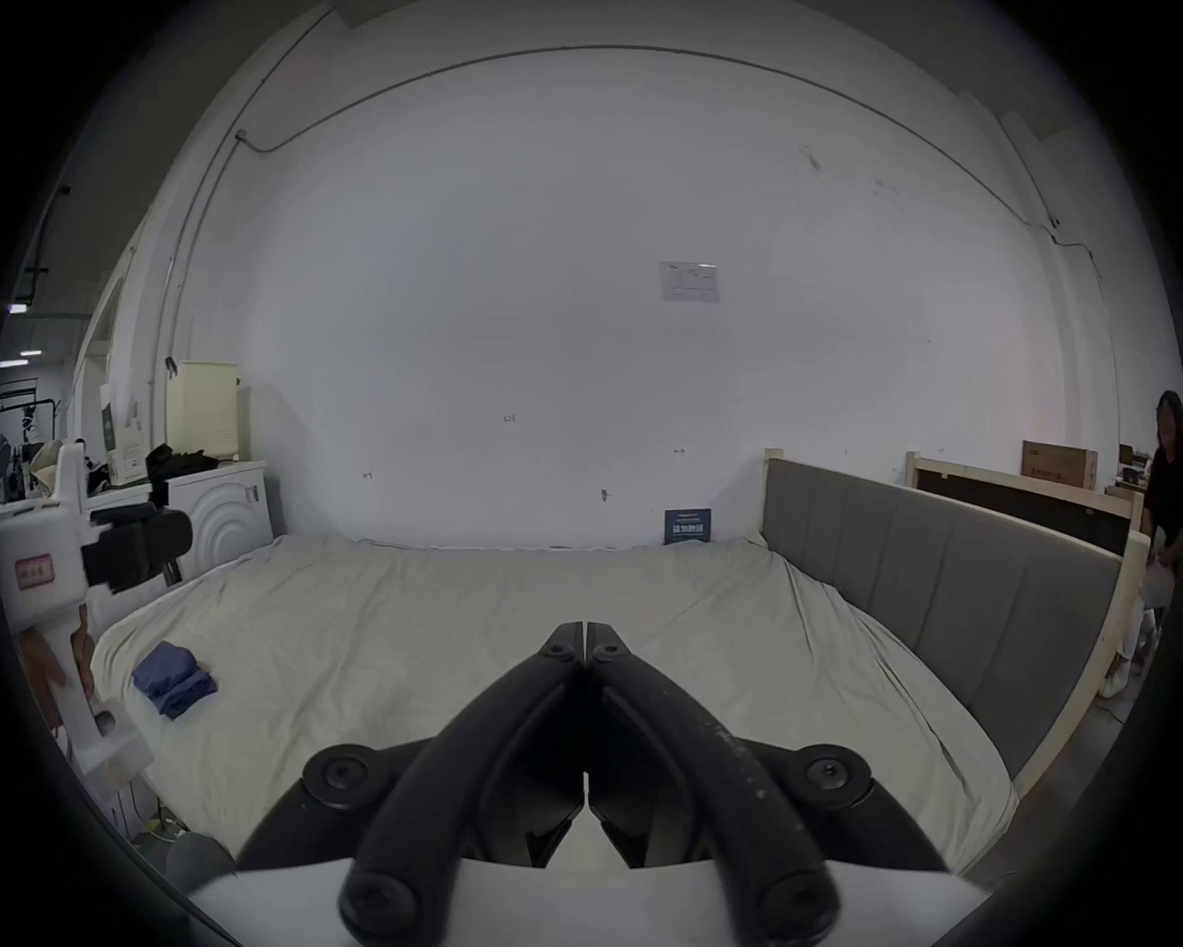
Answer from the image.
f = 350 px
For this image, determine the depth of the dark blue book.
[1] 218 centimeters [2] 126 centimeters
[2] 126 centimeters
